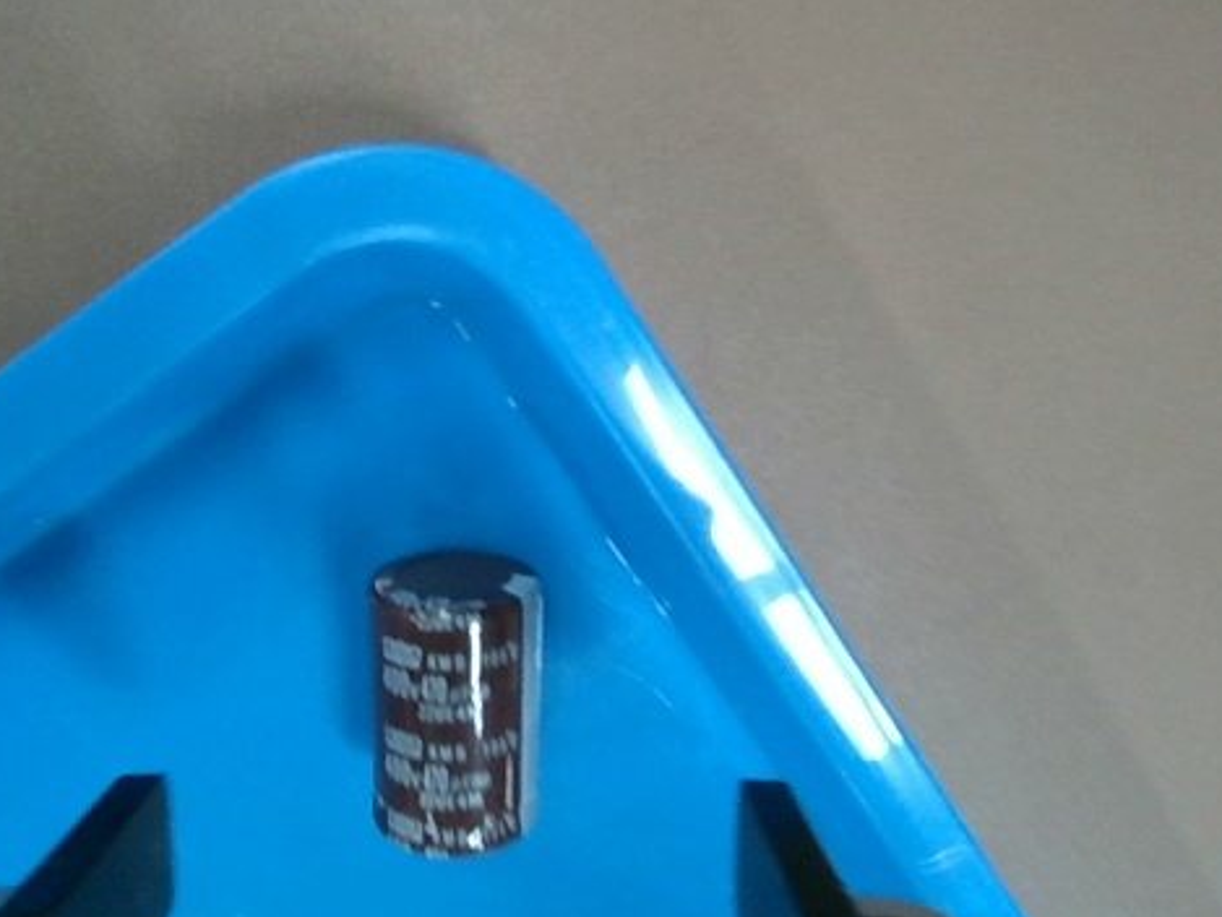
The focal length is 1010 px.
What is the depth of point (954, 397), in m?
0.192
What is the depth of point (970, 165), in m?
0.181
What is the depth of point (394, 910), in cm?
20.2
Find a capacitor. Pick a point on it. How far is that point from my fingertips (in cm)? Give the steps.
Where the fingertips would meet: pixel (453, 840), depth ≈ 16.4 cm
Capacitor: pixel (452, 702), depth ≈ 16.6 cm
Ahead = object depth - fingertip depth = 16.6 - 16.4 = 0.2 cm
Right of the fingertips ≈ 0.0 cm
Down from the fingertips ≈ -2.2 cm
Distance = √(ahead² + right² + down²) = √(0.2² + 0.0² + (-2.2)²) = 2.2 cm
